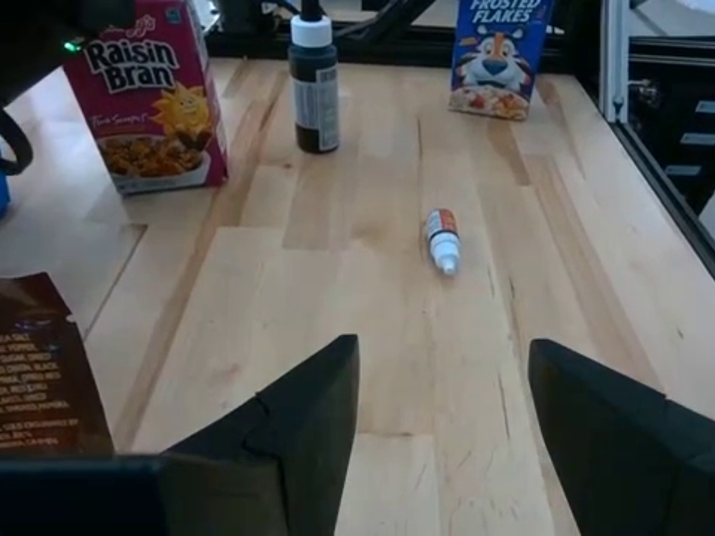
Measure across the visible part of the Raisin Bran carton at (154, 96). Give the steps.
True size ≈ 7.7 cm
Opposite edges: (82, 112), (212, 85)
Apparent size = √((212 − 82)² + (112 − 85)²) = 133 px
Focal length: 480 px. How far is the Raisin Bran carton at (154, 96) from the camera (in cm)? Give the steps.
Depth = focal length × true size / apparent size = 480 × 7.7 / 133 = 27.8 cm
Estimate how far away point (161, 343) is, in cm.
24.4
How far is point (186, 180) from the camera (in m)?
0.333
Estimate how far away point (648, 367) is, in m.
0.252
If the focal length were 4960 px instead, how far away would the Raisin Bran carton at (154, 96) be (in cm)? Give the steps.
Depth = focal length × true size / apparent size = 4960 × 7.7 / 133 = 287.2 cm
